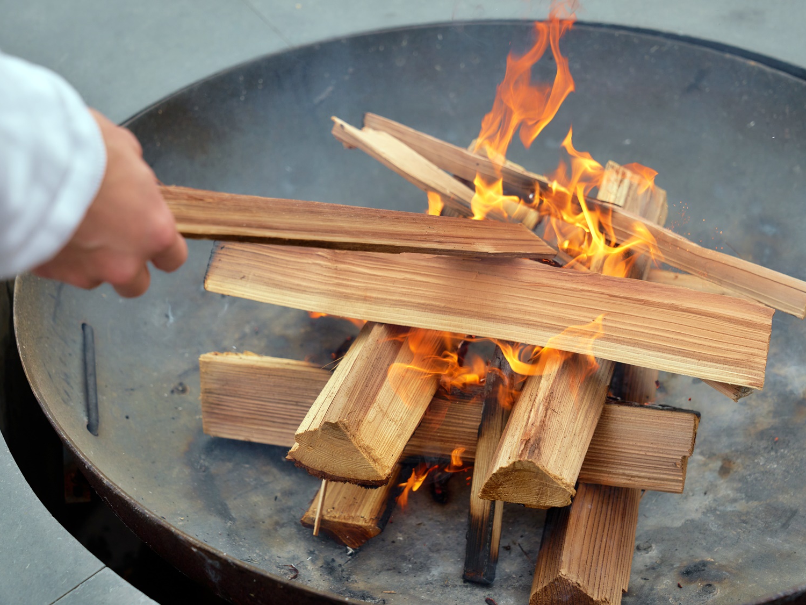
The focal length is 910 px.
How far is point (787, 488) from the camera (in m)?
0.545
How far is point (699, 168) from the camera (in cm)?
71.0
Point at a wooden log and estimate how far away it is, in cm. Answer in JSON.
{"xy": [510, 304], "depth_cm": 51.6}
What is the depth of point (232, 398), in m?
0.582
